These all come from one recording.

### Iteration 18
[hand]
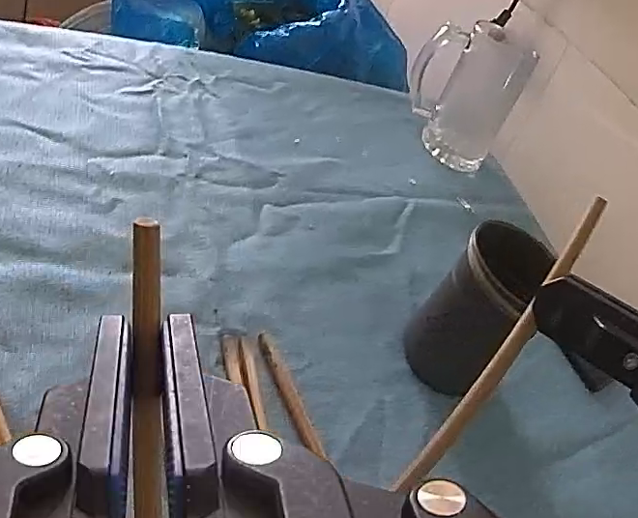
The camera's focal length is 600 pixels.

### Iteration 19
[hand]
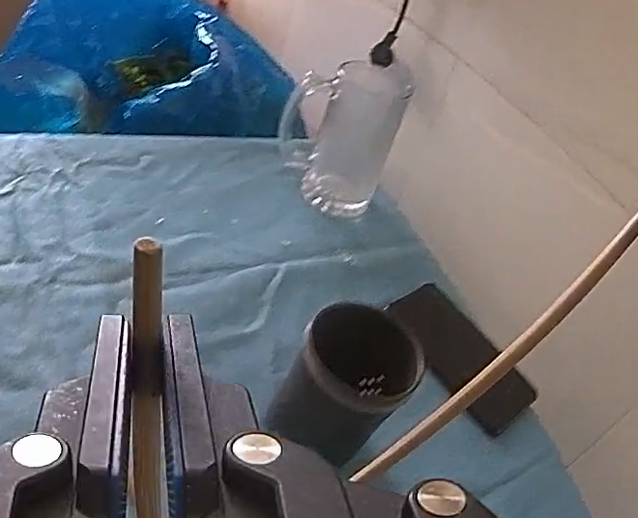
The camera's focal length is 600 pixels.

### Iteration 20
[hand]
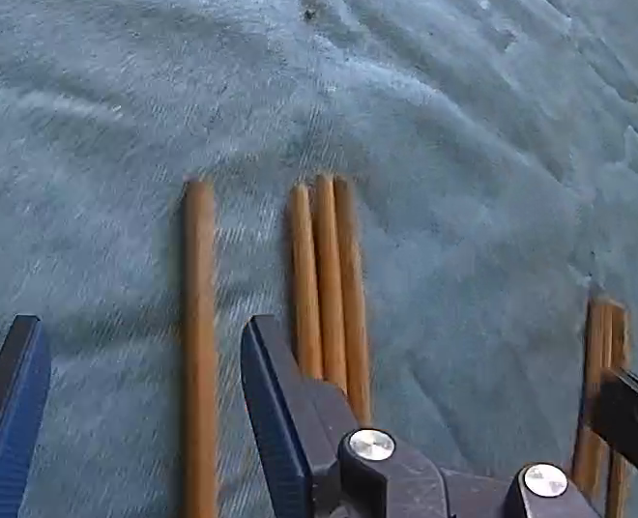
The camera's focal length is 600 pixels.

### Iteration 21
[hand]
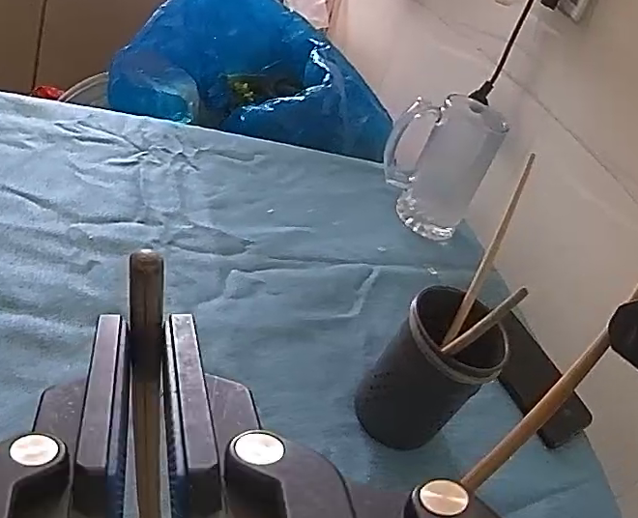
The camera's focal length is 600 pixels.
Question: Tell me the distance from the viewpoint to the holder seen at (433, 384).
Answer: 15.4 inches

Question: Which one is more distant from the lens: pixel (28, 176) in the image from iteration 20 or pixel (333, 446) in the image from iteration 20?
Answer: pixel (28, 176) in the image from iteration 20

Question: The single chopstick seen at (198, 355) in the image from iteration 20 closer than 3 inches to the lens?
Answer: nope

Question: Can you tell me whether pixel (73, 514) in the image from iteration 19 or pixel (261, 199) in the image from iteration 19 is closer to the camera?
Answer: pixel (73, 514) in the image from iteration 19

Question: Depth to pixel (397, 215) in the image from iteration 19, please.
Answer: 26.9 inches

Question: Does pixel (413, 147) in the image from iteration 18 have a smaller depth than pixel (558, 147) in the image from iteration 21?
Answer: yep

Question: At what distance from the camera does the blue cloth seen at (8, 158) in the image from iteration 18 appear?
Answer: 15.2 inches

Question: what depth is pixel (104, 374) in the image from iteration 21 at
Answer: 3.8 inches

